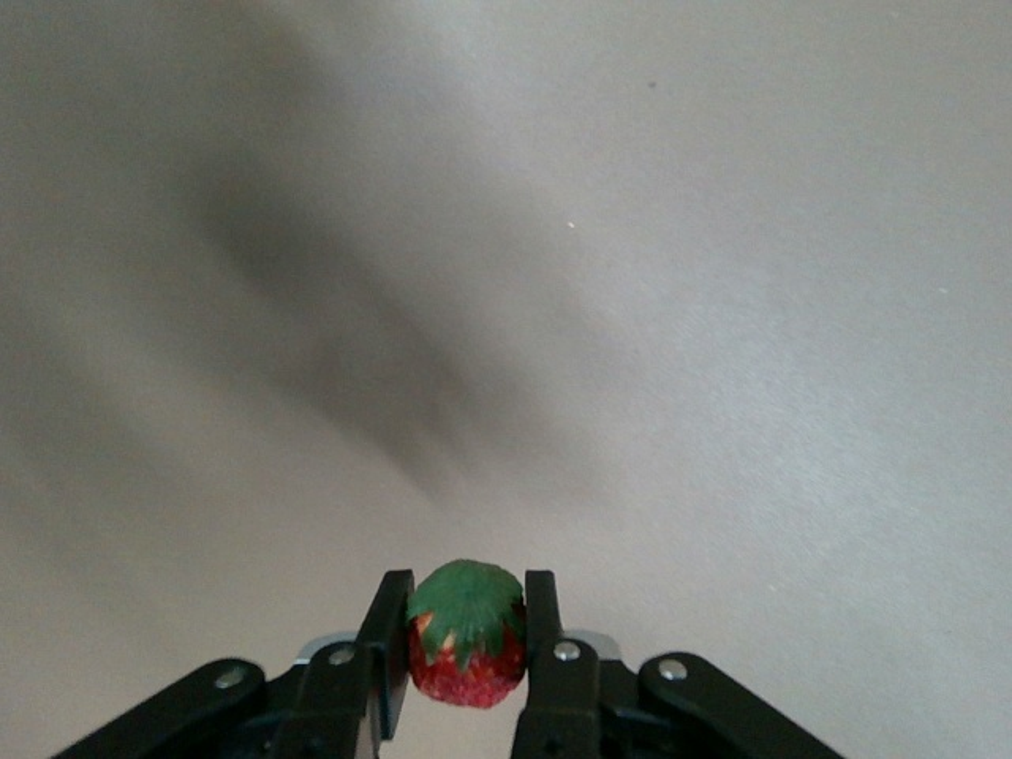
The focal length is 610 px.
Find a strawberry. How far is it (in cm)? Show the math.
Location: (465, 612)
Edge pixels: (465, 560), (465, 704)
Apparent span = 704 - 560 = 144 px
Actual span ≈ 3.1 cm
Depth = focal length * actual span / apparent span = 610 * 3.1 / 144 = 13.1 cm
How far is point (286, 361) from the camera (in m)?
0.245
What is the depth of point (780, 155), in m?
0.216
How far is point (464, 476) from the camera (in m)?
0.246
